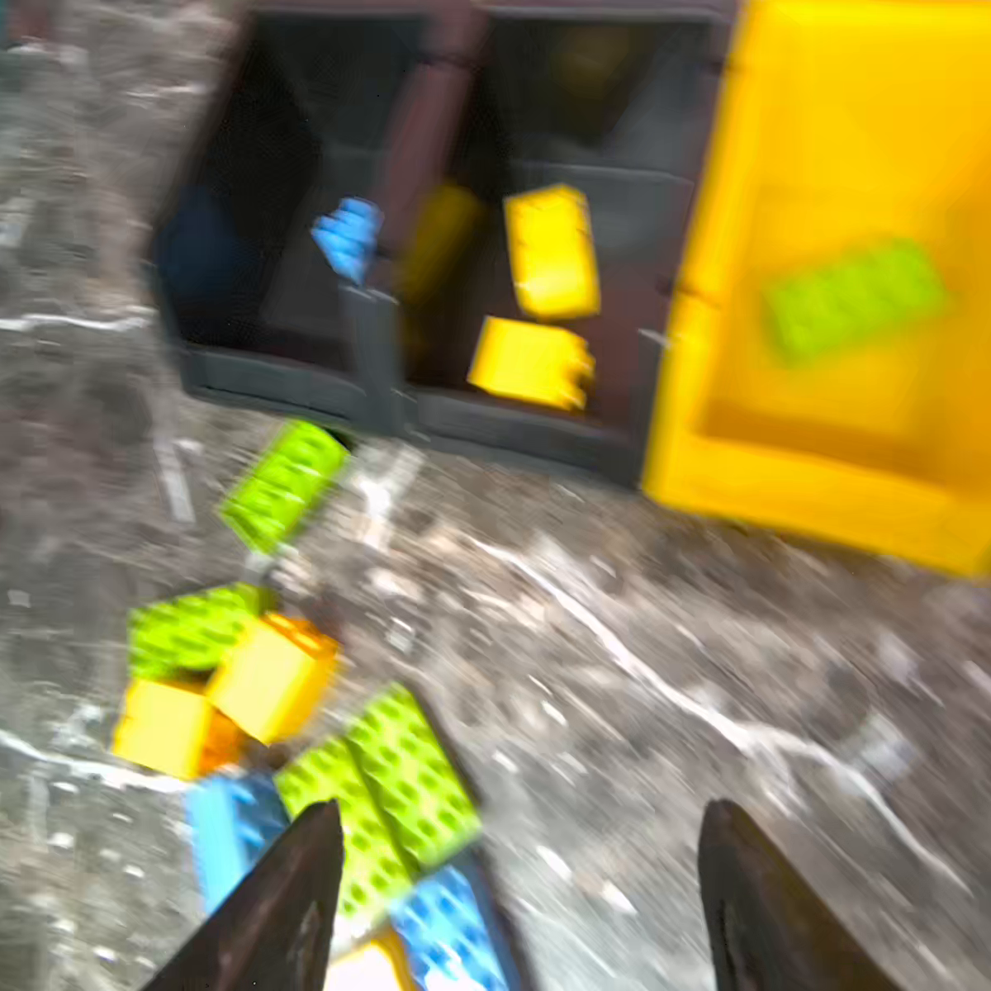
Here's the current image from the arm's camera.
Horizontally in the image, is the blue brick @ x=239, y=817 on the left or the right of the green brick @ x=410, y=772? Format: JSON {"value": "left"}
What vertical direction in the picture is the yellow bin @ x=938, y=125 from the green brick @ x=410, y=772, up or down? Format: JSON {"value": "up"}
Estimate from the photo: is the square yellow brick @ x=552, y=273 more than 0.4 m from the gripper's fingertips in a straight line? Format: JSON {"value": false}
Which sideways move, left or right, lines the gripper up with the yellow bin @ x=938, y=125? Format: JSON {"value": "right"}
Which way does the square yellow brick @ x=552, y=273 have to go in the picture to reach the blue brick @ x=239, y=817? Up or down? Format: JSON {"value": "down"}
